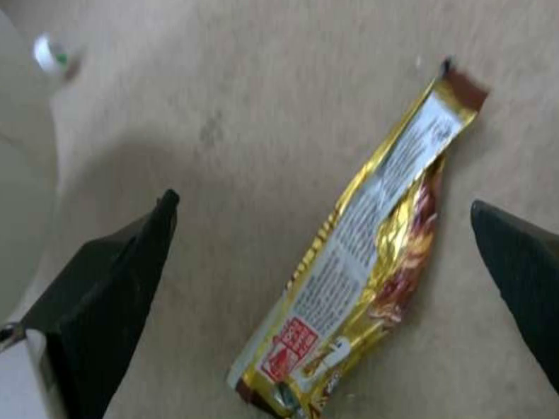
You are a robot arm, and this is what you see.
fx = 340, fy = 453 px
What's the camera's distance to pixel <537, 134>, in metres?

0.178

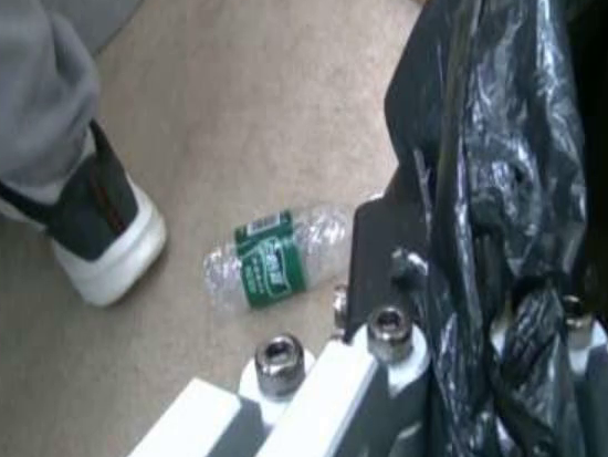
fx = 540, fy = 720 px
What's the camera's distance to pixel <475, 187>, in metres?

0.101

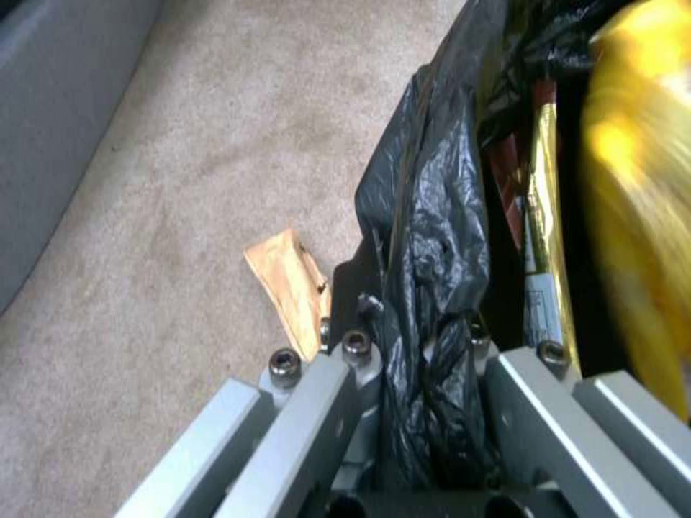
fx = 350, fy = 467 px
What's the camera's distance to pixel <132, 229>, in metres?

0.545

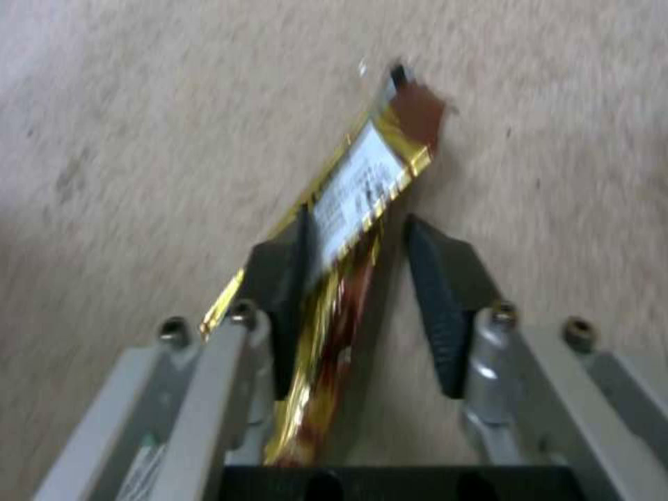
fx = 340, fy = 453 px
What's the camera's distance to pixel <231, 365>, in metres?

0.067

